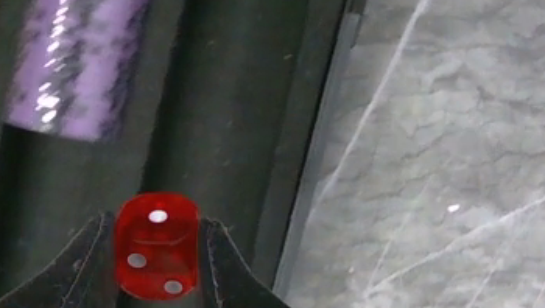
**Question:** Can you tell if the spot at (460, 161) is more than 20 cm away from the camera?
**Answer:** yes

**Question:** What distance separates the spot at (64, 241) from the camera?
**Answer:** 24.7 cm

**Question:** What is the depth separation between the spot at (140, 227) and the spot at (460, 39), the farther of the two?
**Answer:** 13.6 cm

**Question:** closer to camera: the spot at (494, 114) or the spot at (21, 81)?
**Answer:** the spot at (21, 81)

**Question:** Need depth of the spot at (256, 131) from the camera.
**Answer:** 24.6 cm

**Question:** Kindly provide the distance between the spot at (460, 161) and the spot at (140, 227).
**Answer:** 17.6 cm

